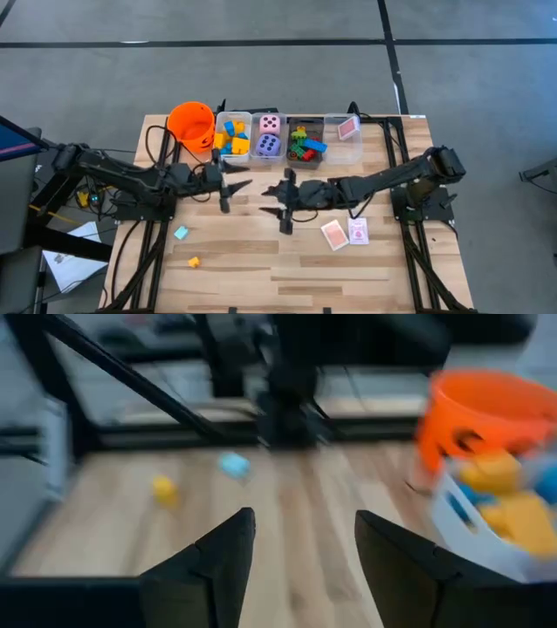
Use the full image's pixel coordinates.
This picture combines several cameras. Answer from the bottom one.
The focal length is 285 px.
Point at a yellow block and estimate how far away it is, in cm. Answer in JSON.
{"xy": [163, 487], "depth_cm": 39.8}
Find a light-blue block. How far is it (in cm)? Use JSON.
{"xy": [233, 464], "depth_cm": 46.1}
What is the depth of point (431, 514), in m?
0.41
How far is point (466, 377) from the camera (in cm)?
45.8
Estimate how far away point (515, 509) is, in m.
0.31
